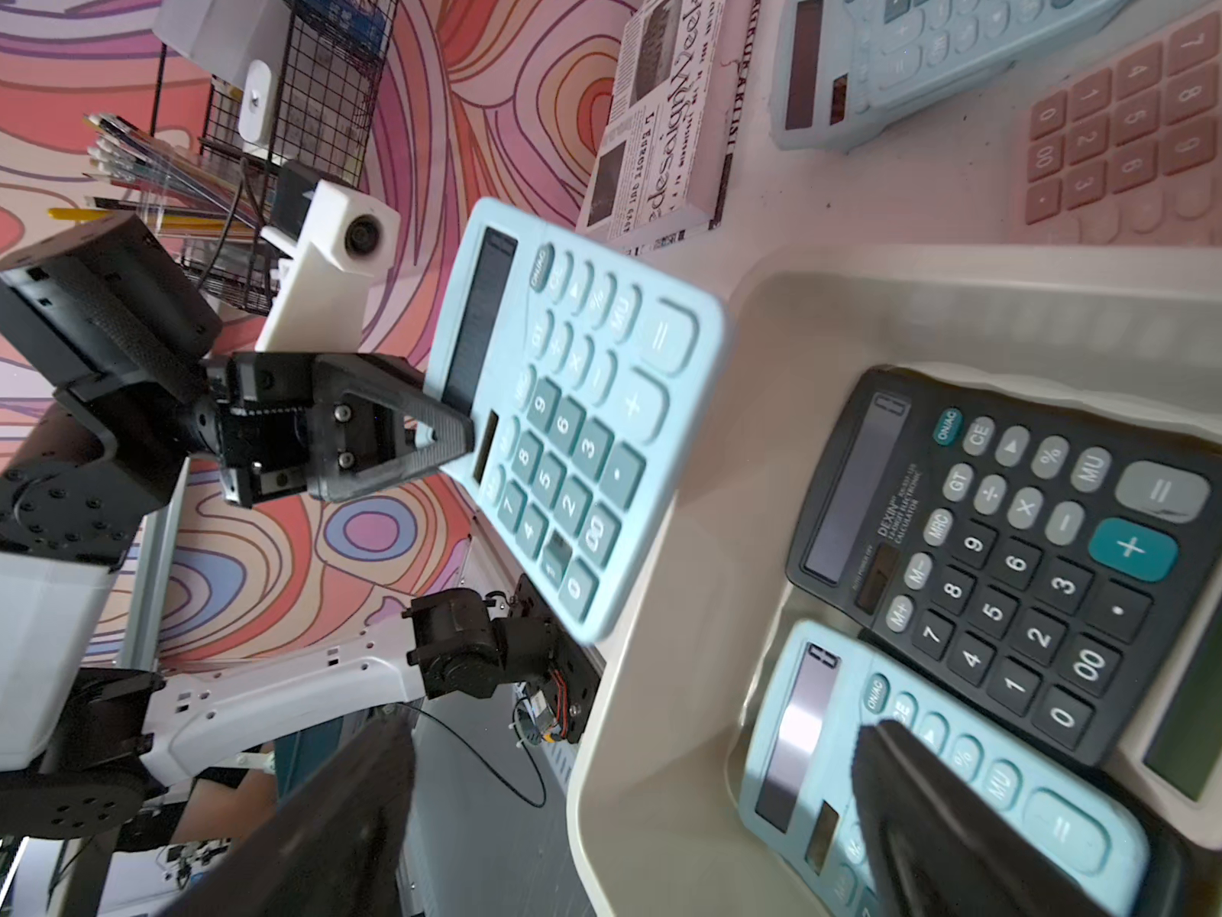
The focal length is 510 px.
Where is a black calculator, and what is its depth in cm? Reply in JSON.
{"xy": [1016, 533], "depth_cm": 21.7}
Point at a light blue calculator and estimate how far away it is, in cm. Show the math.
Pixel: (578, 345)
Edge pixels: (501, 534), (612, 251)
Size in pixels = √((612 - 501)² + (534 - 251)²) = 304 px
Actual size ≈ 12.1 cm
Distance from the camera = focal length × actual size / size in pixels = 510 × 12.1 / 304 = 20.3 cm
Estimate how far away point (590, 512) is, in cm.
18.9
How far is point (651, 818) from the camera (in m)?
0.27
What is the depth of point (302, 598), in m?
0.71
